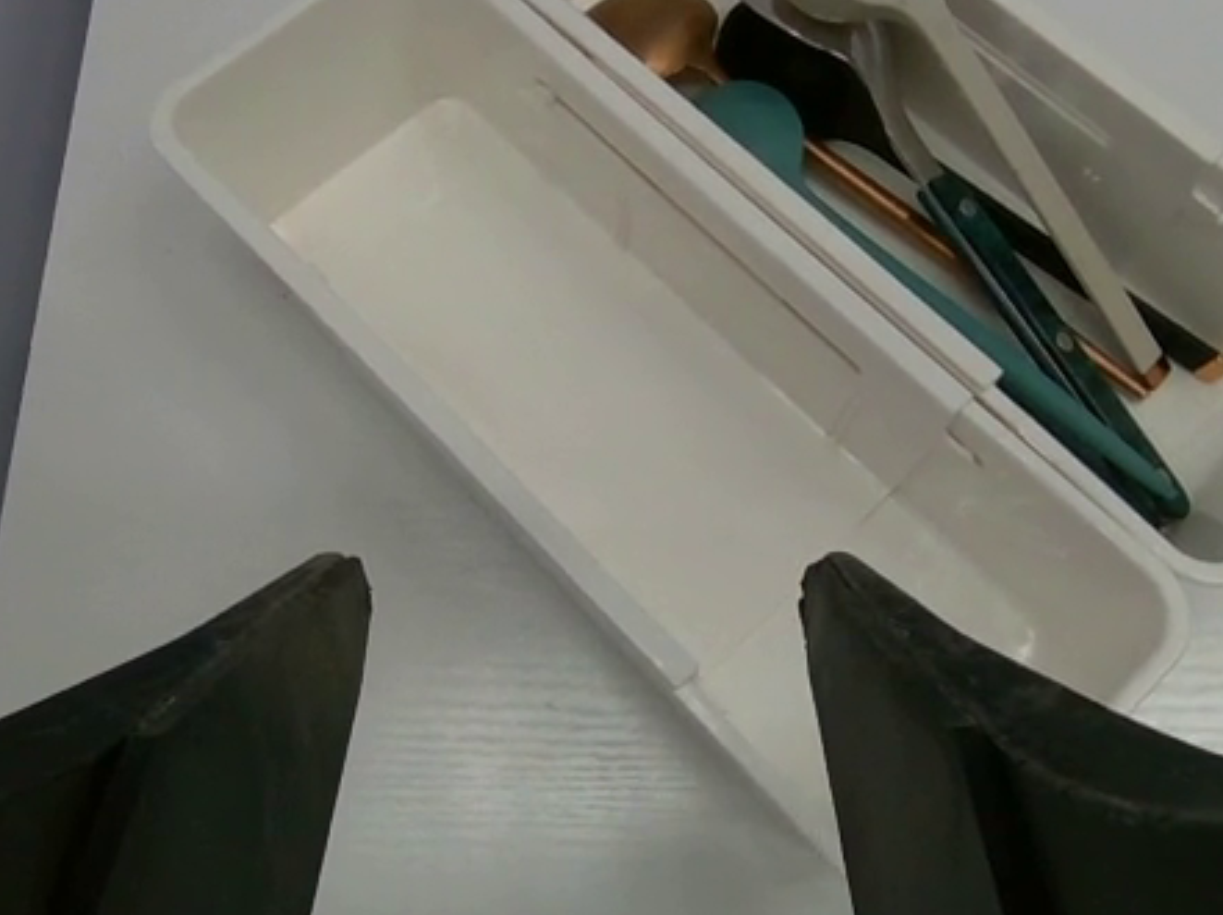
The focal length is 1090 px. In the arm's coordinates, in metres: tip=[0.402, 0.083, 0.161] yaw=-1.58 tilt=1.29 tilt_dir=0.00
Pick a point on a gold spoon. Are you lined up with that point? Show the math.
Gold spoon: at (658, 20)
Where the gripper would land if it went straight down: (621, 730)
Gap right in the picture ≈ 0.013 m
Gap up in the picture ≈ 0.209 m
Picture right, in the arm's axes = (cos(yaw), sin(yaw)) = (cos(-1.58), sin(-1.58)) = (-0.009, -1.000)
Picture up, in the arm's axes = (-sin(yaw), cos(yaw)) = (1.000, -0.009)
Move = gap right · picture right + gap up · picture up = 0.013 · (-0.009, -1.000) + 0.209 · (1.000, -0.009) = (0.209, -0.015) m
Goal = tip + move = (0.402, 0.083) + (0.209, -0.015) = (0.611, 0.068) m
Length of the move = √(0.209² + (-0.015)²) = 0.210 m
Lined up (within 0.02 m)? 0.210 ≥ 0.02, so no
